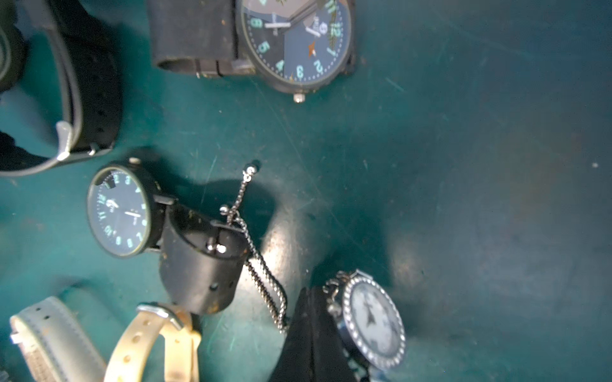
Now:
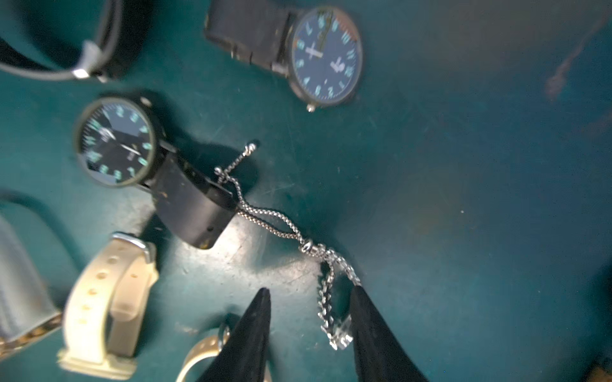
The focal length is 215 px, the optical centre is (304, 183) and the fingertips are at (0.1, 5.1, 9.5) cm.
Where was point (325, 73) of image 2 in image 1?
[303, 45]
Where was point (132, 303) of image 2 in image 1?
[183, 370]
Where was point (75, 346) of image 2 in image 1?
out of view
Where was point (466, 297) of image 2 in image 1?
out of view
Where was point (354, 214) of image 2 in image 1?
[406, 214]
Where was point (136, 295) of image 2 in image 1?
[184, 361]
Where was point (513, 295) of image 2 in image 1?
out of view
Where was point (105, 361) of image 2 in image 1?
out of view
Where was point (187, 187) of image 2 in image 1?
[178, 243]
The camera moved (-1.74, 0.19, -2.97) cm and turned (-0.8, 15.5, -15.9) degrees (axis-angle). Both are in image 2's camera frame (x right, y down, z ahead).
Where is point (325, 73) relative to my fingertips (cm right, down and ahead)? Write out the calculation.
Same point in image 1: (303, 45)
Lens distortion: small
With the camera's turn undone = (303, 45) rotated by (0.8, -15.5, 15.9) degrees = (284, 36)
Parallax in x = 284 - 325 = -41 px
Pixels from centre = 284 - 304 = -20 px
Depth = (focal length * move right - pixels from centre * move ahead) / parallax = (215 * (-1.74) - (-20) * (-2.97)) / (-41) = (-374.1 - 59.4) / (-41) = -433.5 / (-41) = 10.6 cm
Right of the camera ≈ 1.0 cm
Down from the camera ≈ -5.0 cm
Offset = (right, down, depth) - fingertips = (1.0, -5.0, 10.6) - (0.1, 5.1, 9.5) = (0.9, -10.1, 1.1) cm
Between the fingers? no
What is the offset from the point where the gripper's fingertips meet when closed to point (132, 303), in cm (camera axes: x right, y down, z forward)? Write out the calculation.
Same point in image 1: (183, 370)
Lens distortion: small
With the camera's turn undone = (183, 370) rotated by (0.8, -15.5, 15.9) degrees = (28, 355)
Parallax in x = 28 - 132 = -104 px
Pixels from centre = 28 - 304 = -276 px
Depth = (focal length * move right - pixels from centre * move ahead) / parallax = (215 * (-1.74) - (-276) * (-2.97)) / (-104) = (-374.1 - 819.72) / (-104) = -1193.82 / (-104) = 11.5 cm
Right of the camera ≈ -9.3 cm
Down from the camera ≈ 6.1 cm
Offset = (right, down, depth) - fingertips = (-9.3, 6.1, 11.5) - (0.1, 5.1, 9.5) = (-9.4, 1.0, 2.0) cm
Between the fingers? no
